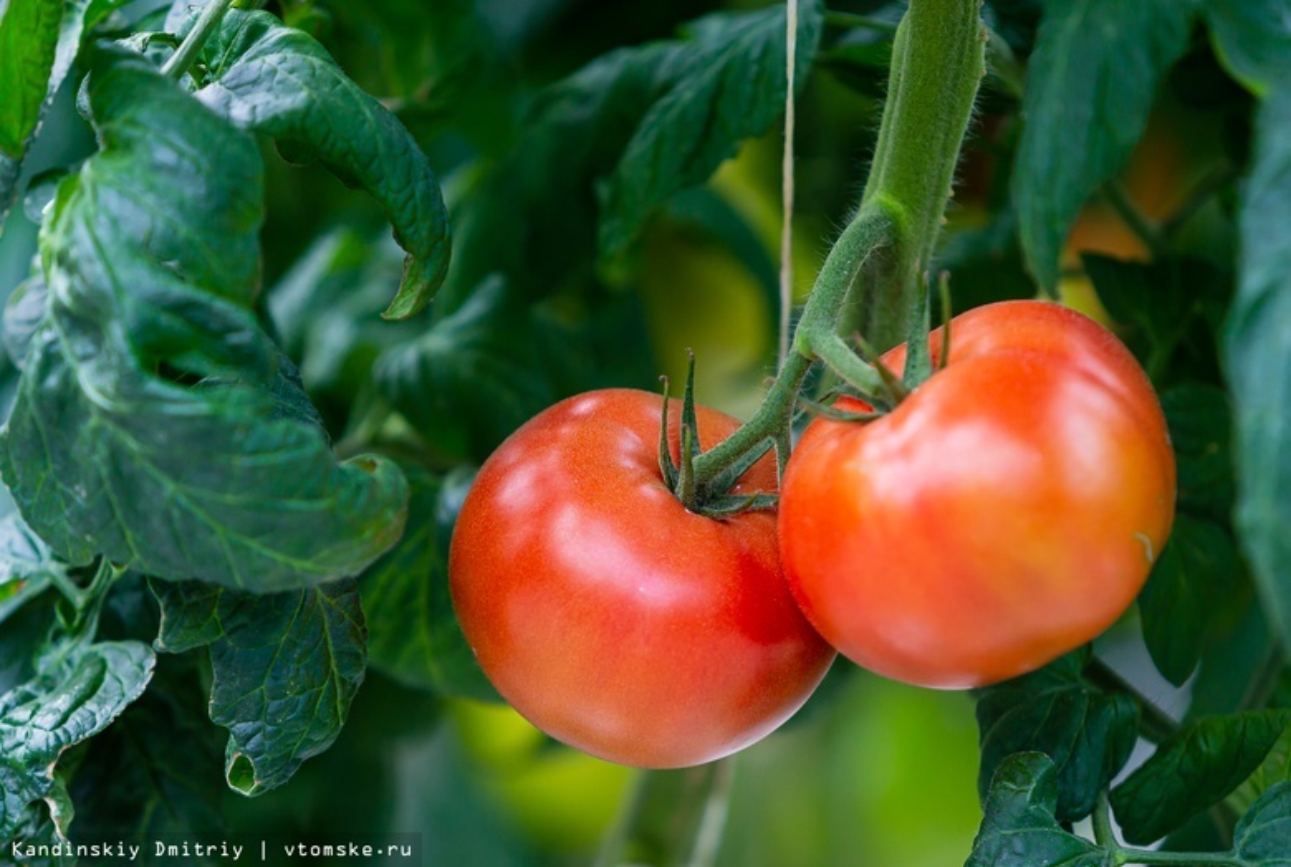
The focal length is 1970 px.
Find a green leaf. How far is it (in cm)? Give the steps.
Position in the image: (330, 134)
Edges: (224, 19), (446, 270)
Size in the image = √((446 − 224)² + (270 − 19)²) = 335 px
Real size ≈ 6.9 cm
Depth = focal length × real size / size in the image = 1970 × 6.9 / 335 = 40.6 cm
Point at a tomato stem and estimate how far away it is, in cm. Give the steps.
Position in the image: (805, 346)
Edges: (719, 492), (884, 207)
Size in the image = √((884 − 719)² + (492 − 207)²) = 329 px
Real size ≈ 6.8 cm
Depth = focal length × real size / size in the image = 1970 × 6.8 / 329 = 40.7 cm
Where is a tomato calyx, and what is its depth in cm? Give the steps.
Position in the image: (686, 467)
Edges: (661, 378), (737, 513)
Size in the image = √((737 − 661)² + (513 − 378)²) = 155 px
Real size ≈ 3.4 cm
Depth = focal length × real size / size in the image = 1970 × 3.4 / 155 = 43.2 cm
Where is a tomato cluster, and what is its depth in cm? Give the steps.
Position in the image: (838, 555)
Edges: (465, 634), (1171, 455)
Size in the image = √((1171 − 465)² + (634 − 455)²) = 728 px
Real size ≈ 14.1 cm
Depth = focal length × real size / size in the image = 1970 × 14.1 / 728 = 38.2 cm
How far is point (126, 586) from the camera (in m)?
0.488
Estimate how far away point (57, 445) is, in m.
0.379
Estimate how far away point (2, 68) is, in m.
0.415
